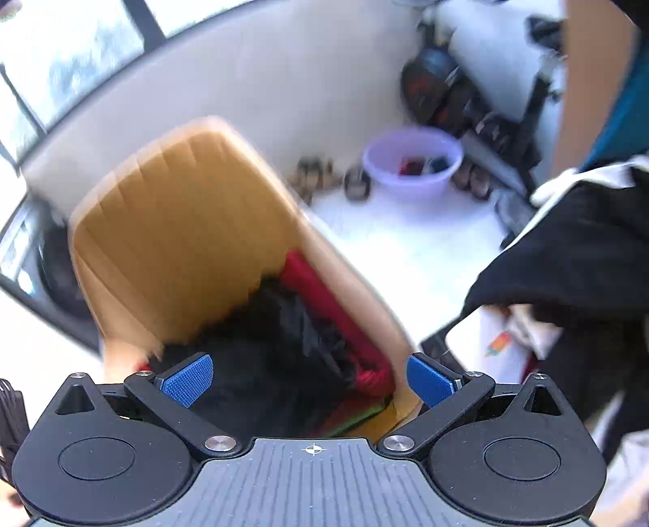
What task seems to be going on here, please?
Probably handling or sorting clothes
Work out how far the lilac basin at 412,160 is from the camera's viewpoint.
About 54.9 inches
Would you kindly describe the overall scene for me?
This is an indoor space with a pale floor and windows at the upper left, seen from above a two-fingered gripper. A tan padded seat or container holds dark and red fabric, and more dark and white fabric is on the right. Some footwear, a basin and what looks like an exercise bike are in the background.
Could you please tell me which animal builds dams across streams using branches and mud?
The beaver
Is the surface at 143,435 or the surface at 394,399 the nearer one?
The surface at 143,435
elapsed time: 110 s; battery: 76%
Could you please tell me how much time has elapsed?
110 s
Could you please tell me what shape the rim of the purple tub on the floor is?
Its rim is round.
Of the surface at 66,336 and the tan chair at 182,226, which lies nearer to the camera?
The tan chair at 182,226
